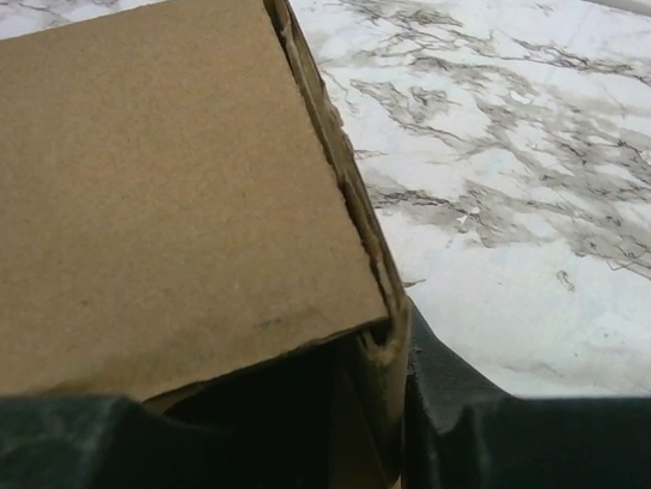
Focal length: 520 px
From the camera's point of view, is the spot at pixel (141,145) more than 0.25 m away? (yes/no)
no
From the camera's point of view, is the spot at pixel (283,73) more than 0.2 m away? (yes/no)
no
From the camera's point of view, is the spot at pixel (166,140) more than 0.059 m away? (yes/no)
yes
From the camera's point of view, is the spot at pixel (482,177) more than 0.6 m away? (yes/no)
no
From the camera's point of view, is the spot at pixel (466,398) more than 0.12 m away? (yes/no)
no
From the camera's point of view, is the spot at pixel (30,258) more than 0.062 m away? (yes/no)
yes
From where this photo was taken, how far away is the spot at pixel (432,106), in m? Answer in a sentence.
The estimated depth of the spot at pixel (432,106) from the camera is 0.328 m.
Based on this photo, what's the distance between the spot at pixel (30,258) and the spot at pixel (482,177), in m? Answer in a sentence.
The direct distance between the spot at pixel (30,258) and the spot at pixel (482,177) works out to 0.243 m.
